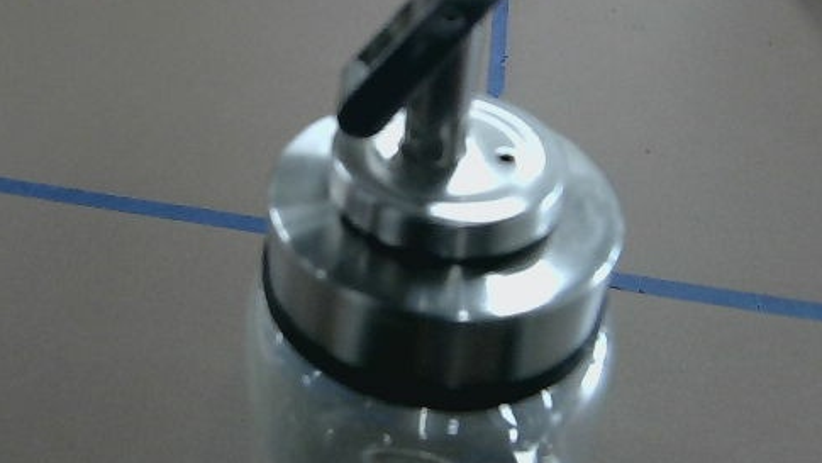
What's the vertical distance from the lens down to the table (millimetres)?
239 mm

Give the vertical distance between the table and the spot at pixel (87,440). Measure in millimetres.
0 mm

